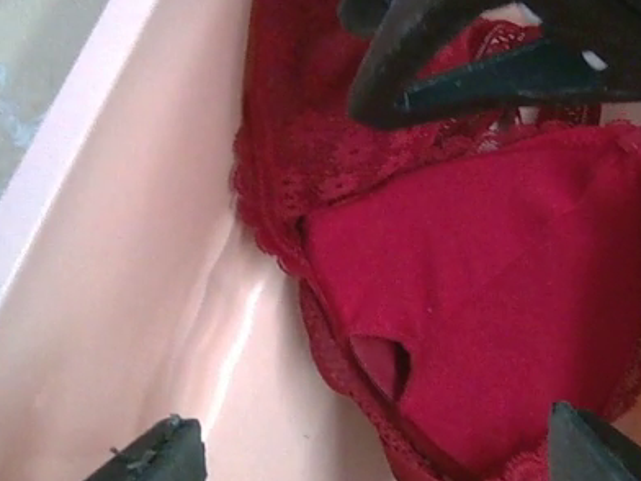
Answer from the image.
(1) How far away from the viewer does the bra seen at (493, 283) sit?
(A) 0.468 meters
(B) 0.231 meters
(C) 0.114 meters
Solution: (B) 0.231 meters
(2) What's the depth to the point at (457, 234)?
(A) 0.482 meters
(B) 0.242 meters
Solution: (B) 0.242 meters
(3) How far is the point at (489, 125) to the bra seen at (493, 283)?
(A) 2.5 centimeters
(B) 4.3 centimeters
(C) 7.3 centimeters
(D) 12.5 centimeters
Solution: (C) 7.3 centimeters
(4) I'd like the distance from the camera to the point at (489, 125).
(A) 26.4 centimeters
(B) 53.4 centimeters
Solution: (A) 26.4 centimeters
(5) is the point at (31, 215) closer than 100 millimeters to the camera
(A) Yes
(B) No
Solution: (B) No
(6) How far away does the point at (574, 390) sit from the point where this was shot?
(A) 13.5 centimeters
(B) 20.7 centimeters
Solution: (B) 20.7 centimeters
